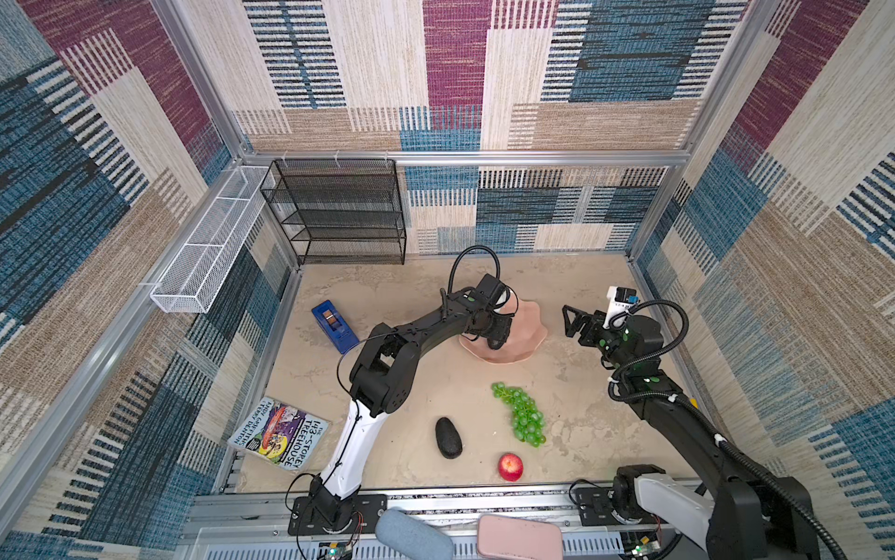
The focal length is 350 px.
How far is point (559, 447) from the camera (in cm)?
83.6
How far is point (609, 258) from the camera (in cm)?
123.9
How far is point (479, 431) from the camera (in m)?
0.86
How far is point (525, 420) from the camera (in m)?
0.83
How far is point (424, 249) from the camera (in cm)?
125.0
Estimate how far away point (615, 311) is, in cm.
73.8
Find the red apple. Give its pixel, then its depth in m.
(510, 465), 0.765 m
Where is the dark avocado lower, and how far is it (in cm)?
(449, 441), 79.7 cm
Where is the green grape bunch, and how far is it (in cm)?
(529, 423), 83.3 cm
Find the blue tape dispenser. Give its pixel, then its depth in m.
(326, 315), 0.993 m
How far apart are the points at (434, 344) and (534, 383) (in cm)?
40.2
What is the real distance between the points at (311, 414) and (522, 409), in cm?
51.9
